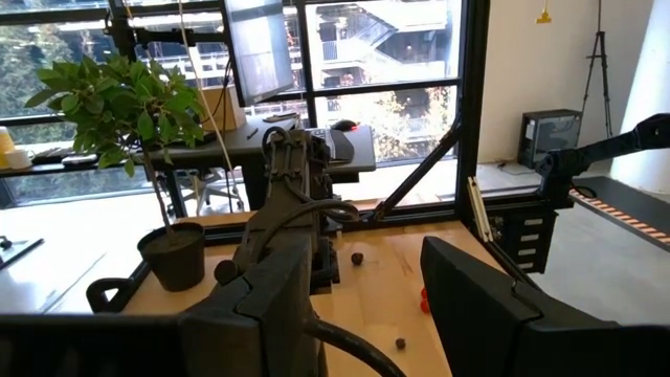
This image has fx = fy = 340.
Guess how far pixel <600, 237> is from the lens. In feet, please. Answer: about 7.2 ft
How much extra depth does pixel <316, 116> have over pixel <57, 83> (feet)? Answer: about 9.5 ft
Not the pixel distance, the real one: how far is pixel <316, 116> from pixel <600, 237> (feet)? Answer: about 8.2 ft
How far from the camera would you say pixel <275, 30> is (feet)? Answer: about 4.1 ft
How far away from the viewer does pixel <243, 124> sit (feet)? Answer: about 4.5 ft
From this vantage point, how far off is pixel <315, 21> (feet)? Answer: about 10.2 ft
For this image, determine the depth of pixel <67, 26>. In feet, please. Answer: about 9.4 ft
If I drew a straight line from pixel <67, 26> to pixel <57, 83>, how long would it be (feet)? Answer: about 10.9 ft
